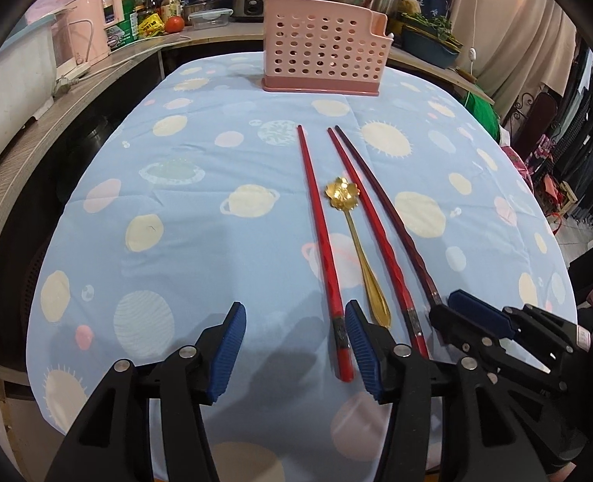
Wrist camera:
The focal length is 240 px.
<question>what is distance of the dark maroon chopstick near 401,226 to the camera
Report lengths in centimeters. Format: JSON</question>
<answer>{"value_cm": 17.8}</answer>
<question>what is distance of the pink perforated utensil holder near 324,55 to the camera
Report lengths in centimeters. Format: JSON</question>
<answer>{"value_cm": 25.0}</answer>
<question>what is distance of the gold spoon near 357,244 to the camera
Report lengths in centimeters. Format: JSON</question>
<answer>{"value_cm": 16.9}</answer>
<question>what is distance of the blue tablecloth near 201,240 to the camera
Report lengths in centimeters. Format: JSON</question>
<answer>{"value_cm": 15.9}</answer>
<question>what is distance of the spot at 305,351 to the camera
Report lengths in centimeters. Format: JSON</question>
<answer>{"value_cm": 12.8}</answer>
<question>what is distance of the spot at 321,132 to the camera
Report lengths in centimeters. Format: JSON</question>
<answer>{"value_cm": 23.8}</answer>
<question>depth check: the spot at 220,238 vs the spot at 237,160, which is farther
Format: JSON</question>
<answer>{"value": "spot at 237,160"}</answer>
